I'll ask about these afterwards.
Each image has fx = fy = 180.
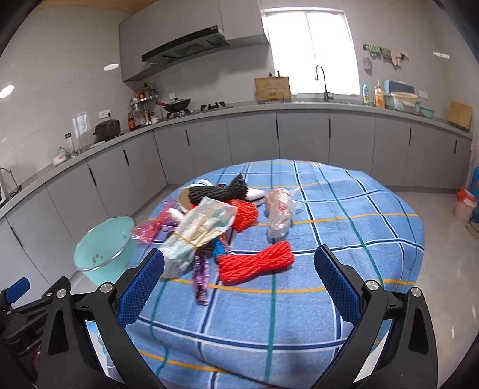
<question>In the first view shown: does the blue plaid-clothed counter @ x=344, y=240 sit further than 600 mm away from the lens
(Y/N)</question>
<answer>N</answer>
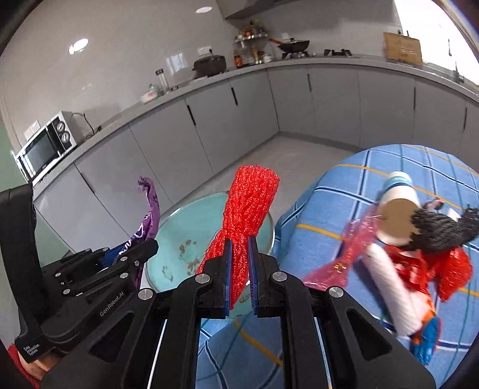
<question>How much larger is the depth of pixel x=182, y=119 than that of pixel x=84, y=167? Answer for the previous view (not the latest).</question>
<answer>Roughly 561 mm</answer>
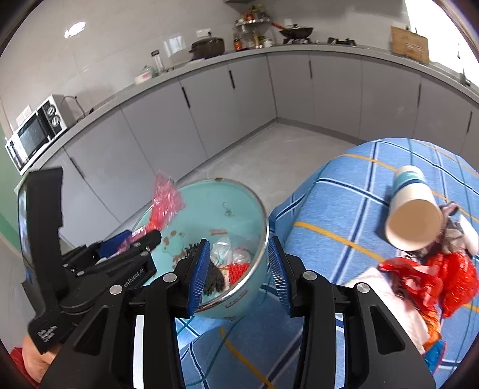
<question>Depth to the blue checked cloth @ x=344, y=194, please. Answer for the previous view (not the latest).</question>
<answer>Roughly 246 mm</answer>
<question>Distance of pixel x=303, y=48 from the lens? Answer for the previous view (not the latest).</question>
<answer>Roughly 1172 mm</answer>
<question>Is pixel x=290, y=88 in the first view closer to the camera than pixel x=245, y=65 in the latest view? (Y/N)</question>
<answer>N</answer>
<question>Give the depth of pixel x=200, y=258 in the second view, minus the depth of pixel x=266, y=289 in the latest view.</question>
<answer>221 mm</answer>
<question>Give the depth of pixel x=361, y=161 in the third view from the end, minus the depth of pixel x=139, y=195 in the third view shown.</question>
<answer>225 mm</answer>
